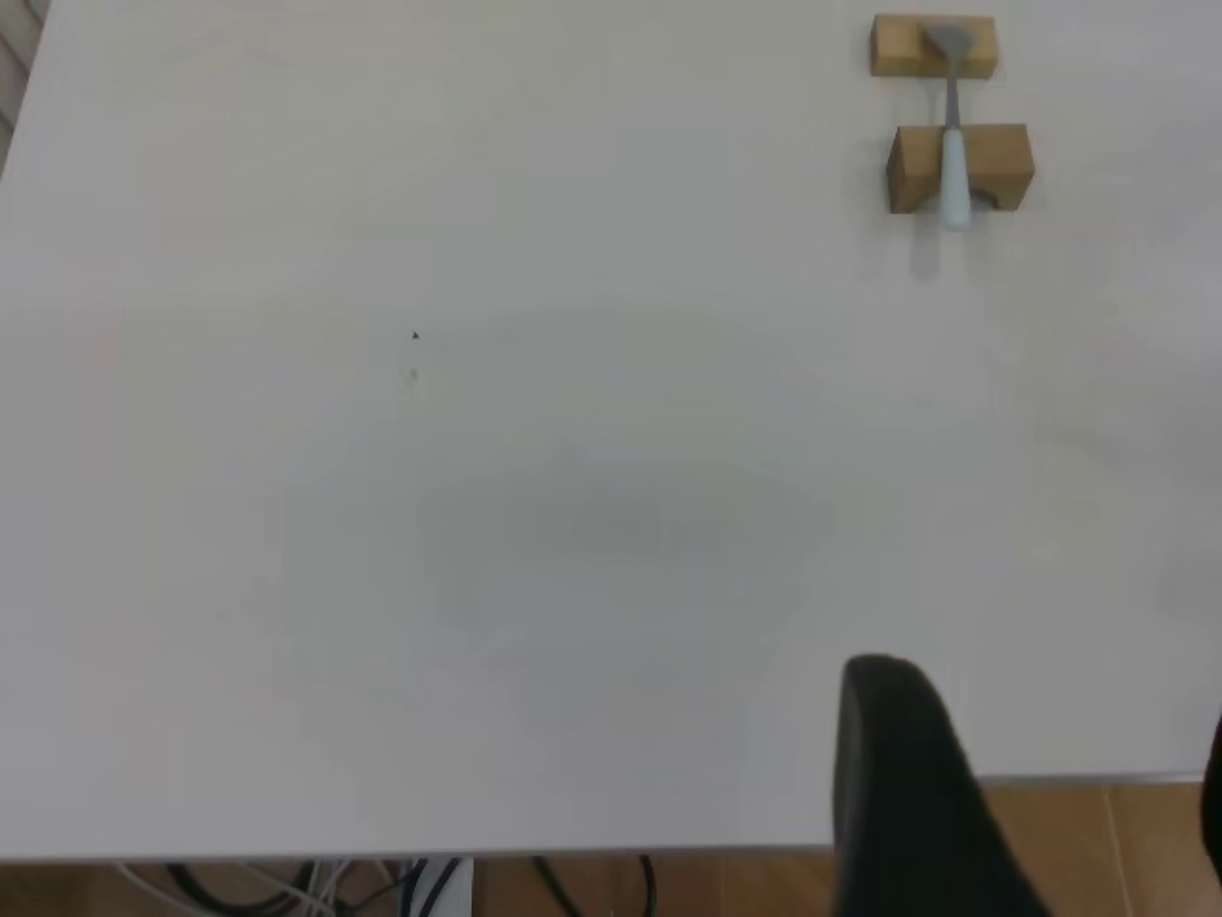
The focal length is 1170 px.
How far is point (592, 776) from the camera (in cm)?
46.9
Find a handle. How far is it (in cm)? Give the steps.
Position in the image: (957, 199)
Opposite edges: (955, 128), (955, 228)
Size in pixels = 228 - 128 = 100 px
True size ~ 4.9 cm
Depth = focal length * true size / size in pixels = 1170 * 4.9 / 100 = 57.3 cm
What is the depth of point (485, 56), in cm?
63.0
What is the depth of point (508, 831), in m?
0.461
